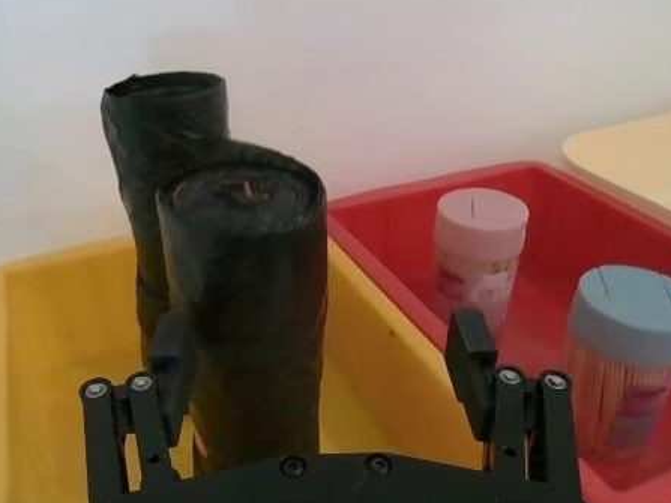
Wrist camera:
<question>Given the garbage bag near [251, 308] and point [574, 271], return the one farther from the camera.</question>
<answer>Probably point [574, 271].</answer>
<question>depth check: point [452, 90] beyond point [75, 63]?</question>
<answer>Yes.</answer>
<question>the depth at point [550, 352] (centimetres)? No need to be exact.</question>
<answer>Roughly 38cm from the viewpoint.</answer>
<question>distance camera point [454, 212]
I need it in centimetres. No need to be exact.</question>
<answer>Roughly 36cm from the viewpoint.</answer>
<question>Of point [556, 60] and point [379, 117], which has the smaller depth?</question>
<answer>Closer: point [379, 117]</answer>
